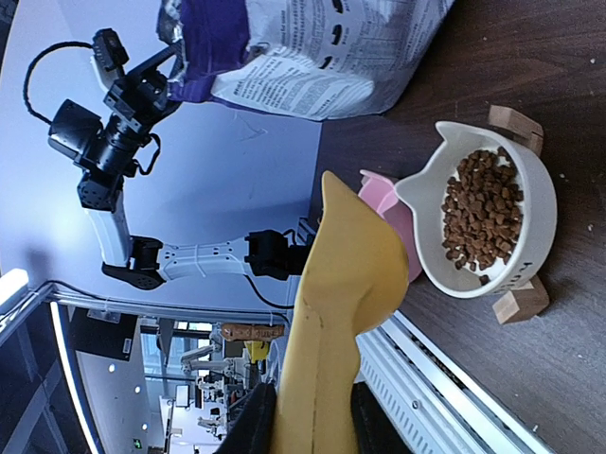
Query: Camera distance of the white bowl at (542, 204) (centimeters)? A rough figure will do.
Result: 16 centimeters
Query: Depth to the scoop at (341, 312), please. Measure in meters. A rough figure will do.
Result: 0.11 meters
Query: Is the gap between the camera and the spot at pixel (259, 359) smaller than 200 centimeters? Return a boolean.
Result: True
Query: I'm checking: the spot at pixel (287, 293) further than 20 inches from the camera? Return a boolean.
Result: True
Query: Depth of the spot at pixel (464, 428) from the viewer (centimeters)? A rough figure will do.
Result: 23 centimeters
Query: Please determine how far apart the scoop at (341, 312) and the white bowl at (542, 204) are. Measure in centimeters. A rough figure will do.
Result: 15 centimeters
